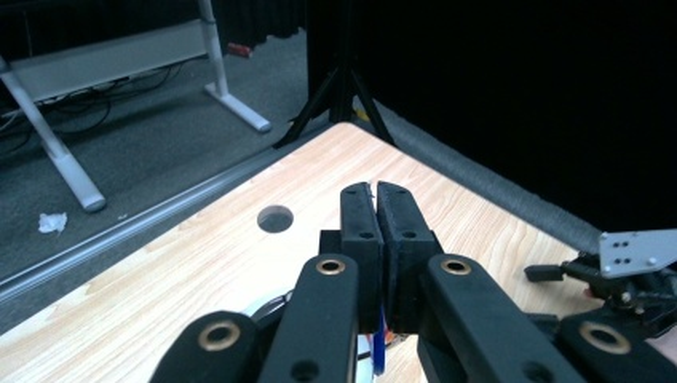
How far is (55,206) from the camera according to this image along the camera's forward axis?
123.3 centimetres

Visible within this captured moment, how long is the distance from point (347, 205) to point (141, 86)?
2.064m

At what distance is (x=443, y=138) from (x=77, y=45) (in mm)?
1466

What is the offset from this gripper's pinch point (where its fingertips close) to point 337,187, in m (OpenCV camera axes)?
(-0.011, -0.014, 0.418)

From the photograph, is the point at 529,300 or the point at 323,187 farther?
the point at 323,187

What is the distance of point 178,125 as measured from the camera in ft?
5.293

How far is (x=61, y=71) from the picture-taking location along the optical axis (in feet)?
4.137

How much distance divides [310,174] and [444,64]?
98.8cm

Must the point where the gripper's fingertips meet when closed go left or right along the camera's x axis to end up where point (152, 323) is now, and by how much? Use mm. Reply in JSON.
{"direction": "left", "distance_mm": 211}

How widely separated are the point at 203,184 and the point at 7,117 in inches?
37.56

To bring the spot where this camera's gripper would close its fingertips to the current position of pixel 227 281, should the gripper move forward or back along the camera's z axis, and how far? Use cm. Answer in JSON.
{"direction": "forward", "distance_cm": 29.8}

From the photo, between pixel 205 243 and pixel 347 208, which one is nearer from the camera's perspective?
pixel 347 208

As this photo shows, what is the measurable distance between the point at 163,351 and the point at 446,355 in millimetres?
373

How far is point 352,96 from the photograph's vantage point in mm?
1618

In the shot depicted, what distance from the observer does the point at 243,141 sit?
157.8 centimetres

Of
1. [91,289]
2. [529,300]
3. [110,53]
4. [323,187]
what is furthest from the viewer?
[110,53]

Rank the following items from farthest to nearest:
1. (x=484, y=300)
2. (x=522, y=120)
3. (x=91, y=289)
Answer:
(x=522, y=120) → (x=91, y=289) → (x=484, y=300)

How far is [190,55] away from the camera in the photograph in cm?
156.9

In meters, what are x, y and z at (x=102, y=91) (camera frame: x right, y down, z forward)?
(-1.191, -0.506, 1.736)

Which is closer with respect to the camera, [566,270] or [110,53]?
[566,270]

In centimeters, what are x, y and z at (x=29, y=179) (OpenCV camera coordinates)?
(-117.8, -4.7, 130.9)

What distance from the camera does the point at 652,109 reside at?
927mm

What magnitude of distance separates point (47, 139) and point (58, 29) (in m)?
0.399

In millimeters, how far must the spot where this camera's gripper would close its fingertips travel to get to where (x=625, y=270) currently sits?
325

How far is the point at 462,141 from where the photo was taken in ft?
4.642

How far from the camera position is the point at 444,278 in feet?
0.225

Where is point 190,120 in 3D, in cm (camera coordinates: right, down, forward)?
(-70.5, -34.1, 164.7)
